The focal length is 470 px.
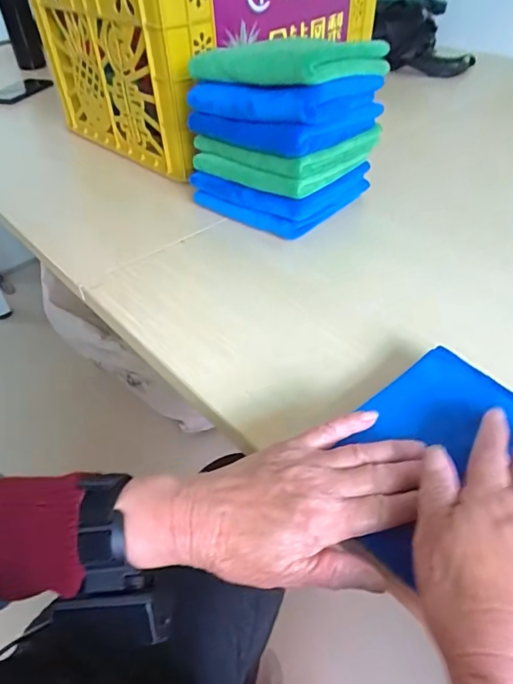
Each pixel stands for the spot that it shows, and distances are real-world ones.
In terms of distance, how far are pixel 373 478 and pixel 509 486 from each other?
7.3 cm

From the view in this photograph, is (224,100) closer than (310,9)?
Yes

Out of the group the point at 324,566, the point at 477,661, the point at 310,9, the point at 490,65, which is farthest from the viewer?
the point at 490,65

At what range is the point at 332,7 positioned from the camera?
85.6 cm

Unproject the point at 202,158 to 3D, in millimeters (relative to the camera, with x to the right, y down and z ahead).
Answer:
(-70, -237, 612)

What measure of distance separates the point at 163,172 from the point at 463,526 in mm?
681

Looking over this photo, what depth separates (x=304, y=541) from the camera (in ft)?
0.86

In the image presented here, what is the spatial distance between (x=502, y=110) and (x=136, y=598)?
4.278 feet

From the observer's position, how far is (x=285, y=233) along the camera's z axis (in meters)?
0.59

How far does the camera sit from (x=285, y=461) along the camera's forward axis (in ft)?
0.96

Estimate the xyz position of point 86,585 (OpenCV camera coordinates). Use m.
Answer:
(-0.100, 0.144, 0.279)

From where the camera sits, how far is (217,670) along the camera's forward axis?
409 millimetres

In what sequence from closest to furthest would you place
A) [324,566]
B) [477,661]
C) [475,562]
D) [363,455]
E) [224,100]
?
[477,661] → [475,562] → [324,566] → [363,455] → [224,100]

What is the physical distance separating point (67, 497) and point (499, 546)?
9.19 inches

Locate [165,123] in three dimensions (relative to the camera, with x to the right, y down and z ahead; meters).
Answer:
(-0.133, -0.320, 0.694)

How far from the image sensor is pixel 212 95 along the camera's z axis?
553 mm

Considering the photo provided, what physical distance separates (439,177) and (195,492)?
1113 millimetres

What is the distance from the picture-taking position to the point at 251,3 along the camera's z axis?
0.68 m

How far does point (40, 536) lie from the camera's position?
10.65 inches

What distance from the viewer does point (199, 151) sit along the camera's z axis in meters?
0.61

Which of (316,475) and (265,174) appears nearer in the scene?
(316,475)

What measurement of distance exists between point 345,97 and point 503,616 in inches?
20.39

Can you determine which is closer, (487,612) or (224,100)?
(487,612)
